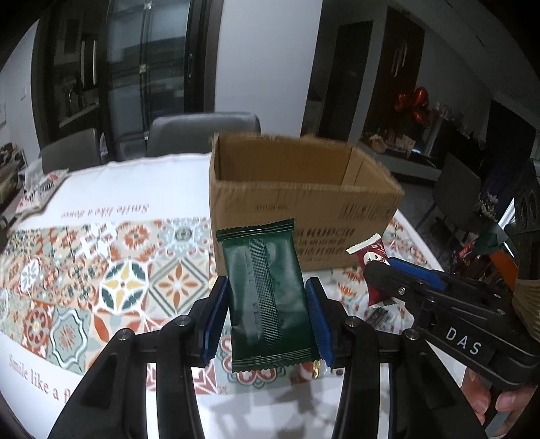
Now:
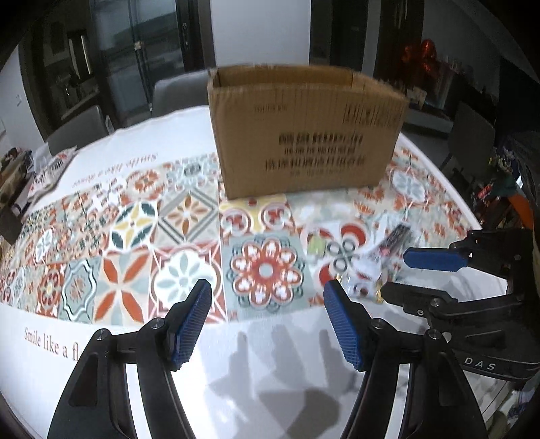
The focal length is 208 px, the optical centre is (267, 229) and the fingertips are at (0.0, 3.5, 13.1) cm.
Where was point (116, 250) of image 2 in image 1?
[106, 308]
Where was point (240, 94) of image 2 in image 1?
[242, 191]
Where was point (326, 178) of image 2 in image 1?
[314, 263]
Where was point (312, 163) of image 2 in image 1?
[302, 253]
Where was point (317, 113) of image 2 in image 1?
[315, 212]
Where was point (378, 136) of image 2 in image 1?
[369, 227]
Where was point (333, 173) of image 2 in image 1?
[321, 259]
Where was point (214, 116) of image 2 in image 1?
[213, 207]
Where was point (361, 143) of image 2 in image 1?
[352, 235]
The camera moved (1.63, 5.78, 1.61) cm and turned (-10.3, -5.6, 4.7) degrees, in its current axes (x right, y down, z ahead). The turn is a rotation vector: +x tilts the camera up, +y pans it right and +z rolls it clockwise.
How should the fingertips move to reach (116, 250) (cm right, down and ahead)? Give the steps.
Same point in image 1: (106, 308)
Lens distortion: too large to triangulate
Estimated depth ≈ 23.1 cm
Right of the camera ≈ -20.9 cm
Down from the camera ≈ 2.8 cm
From the fingertips = (right, down, depth) - fingertips = (-20.9, 2.8, 23.1) - (0.0, 3.5, 13.1) = (-20.9, -0.7, 10.0) cm
If I closed now, would that point be between the fingertips? no
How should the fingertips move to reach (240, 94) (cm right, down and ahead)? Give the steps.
Same point in image 1: (242, 191)
Lens distortion: too large to triangulate
Estimated depth ≈ 15.7 cm
Right of the camera ≈ -2.4 cm
Down from the camera ≈ -12.2 cm
From the fingertips = (right, down, depth) - fingertips = (-2.4, -12.2, 15.7) - (0.0, 3.5, 13.1) = (-2.4, -15.7, 2.6) cm
If I closed now, would that point be between the fingertips? no
